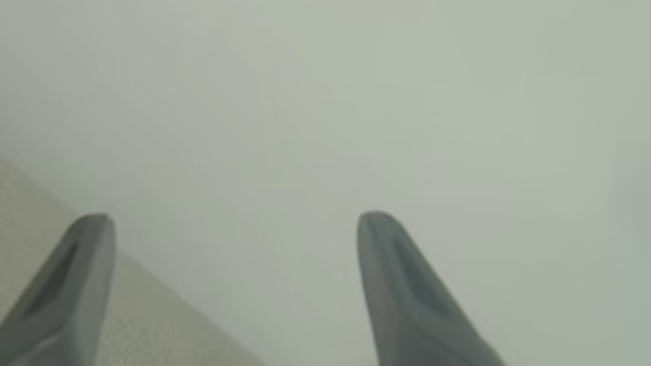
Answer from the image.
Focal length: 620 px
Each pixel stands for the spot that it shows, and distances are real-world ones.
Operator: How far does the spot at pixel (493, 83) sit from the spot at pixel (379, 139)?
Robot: 0.145 m
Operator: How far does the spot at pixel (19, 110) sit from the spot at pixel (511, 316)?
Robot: 0.754 m
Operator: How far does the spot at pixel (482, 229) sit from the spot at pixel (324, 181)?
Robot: 0.251 m
